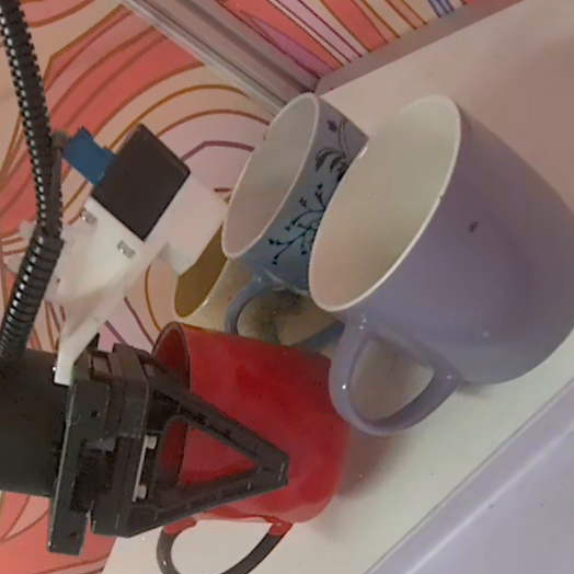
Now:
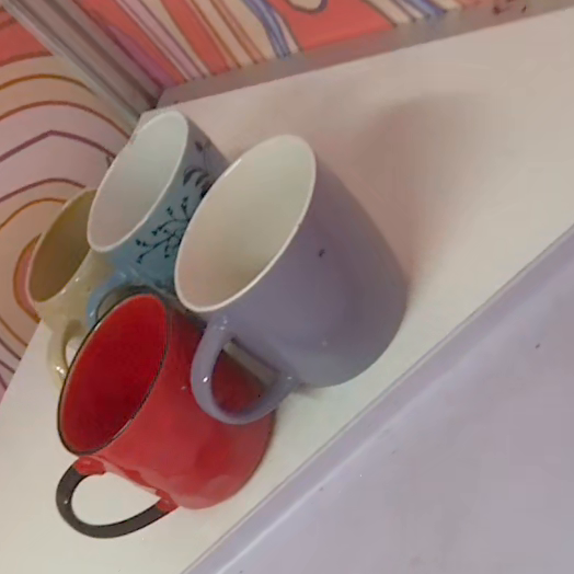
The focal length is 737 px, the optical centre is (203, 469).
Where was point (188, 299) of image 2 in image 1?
[322, 299]
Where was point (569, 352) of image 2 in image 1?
out of view
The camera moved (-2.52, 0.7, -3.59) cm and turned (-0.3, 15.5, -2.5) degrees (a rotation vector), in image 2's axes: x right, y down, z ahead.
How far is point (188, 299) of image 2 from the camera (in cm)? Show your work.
Match in image 1: (322, 299)
Lens distortion: small, but non-square pixels can throw off triangulation
Estimated depth ≈ 34.9 cm
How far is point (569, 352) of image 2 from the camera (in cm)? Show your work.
Match in image 1: out of view, so can't triangulate
Estimated depth ≈ 29.3 cm
